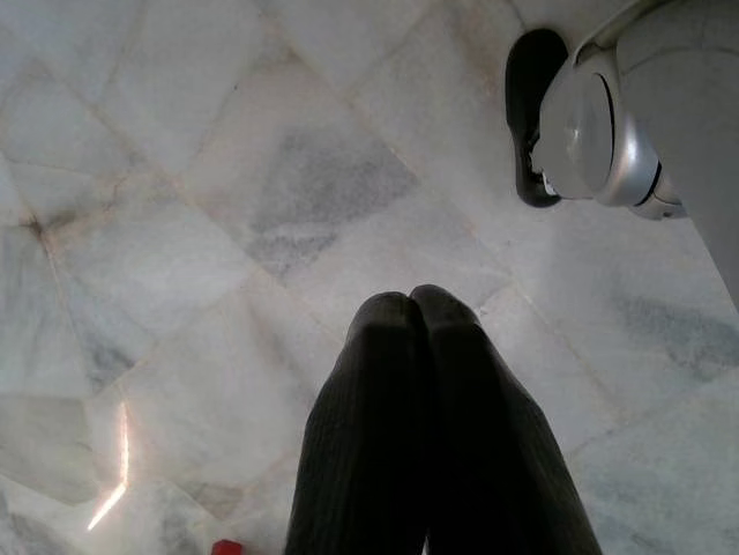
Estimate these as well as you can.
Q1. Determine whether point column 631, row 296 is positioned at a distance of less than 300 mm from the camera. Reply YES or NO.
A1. NO

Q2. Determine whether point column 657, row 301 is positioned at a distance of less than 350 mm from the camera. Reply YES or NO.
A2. NO

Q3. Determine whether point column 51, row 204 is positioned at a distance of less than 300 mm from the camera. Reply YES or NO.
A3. NO

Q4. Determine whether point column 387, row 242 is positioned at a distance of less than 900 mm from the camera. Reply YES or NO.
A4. YES

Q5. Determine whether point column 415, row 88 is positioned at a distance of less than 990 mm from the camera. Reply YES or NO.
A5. YES

